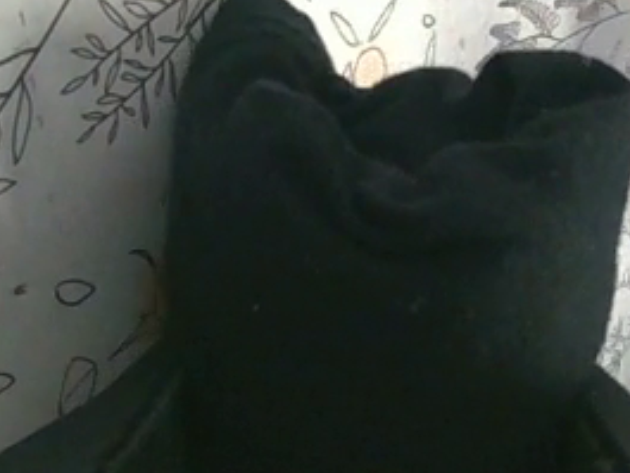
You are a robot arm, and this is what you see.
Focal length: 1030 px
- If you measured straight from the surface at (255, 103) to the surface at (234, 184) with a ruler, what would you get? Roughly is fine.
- 1 cm
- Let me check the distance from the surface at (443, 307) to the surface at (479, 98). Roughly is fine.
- 3 cm
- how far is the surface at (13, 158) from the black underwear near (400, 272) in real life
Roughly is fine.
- 5 cm
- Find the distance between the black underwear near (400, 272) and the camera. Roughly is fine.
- 11 cm
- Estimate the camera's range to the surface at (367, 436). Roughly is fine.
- 12 cm
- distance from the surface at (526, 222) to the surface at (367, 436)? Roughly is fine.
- 3 cm
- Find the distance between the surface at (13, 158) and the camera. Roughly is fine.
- 12 cm
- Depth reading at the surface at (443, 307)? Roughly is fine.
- 11 cm
